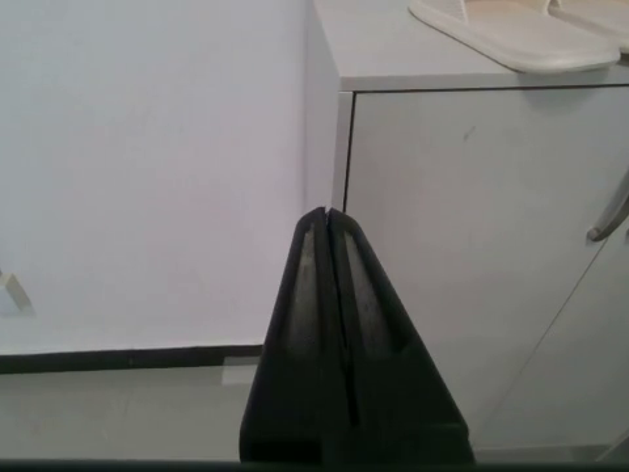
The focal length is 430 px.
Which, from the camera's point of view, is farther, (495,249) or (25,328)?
(25,328)

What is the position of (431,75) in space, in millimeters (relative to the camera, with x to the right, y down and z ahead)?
(65, -90, 246)

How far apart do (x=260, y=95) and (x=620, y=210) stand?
36.6 cm

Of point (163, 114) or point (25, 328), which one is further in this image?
point (25, 328)

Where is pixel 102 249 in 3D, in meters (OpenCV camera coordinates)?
(-0.315, 0.020, 0.618)

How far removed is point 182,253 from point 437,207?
0.44 meters

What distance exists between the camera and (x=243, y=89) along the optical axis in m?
0.49

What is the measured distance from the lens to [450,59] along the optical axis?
10.40 inches

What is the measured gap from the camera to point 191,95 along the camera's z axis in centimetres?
49.4

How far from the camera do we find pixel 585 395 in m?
0.53

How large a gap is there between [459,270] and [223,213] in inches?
13.74

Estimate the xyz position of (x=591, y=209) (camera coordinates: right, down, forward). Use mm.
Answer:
(207, -20, 331)

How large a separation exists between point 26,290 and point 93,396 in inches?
9.51

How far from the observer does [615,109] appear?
0.28m

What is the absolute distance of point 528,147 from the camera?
0.29 meters

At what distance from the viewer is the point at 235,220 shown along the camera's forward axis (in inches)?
23.92

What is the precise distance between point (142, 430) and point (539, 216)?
714mm

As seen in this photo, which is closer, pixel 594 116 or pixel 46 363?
pixel 594 116

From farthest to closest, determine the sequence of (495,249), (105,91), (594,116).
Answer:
(105,91), (495,249), (594,116)

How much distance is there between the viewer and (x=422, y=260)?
1.131 feet

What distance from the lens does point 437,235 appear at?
12.95 inches

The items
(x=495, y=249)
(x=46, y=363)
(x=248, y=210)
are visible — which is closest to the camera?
(x=495, y=249)

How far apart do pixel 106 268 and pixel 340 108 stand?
1.736ft
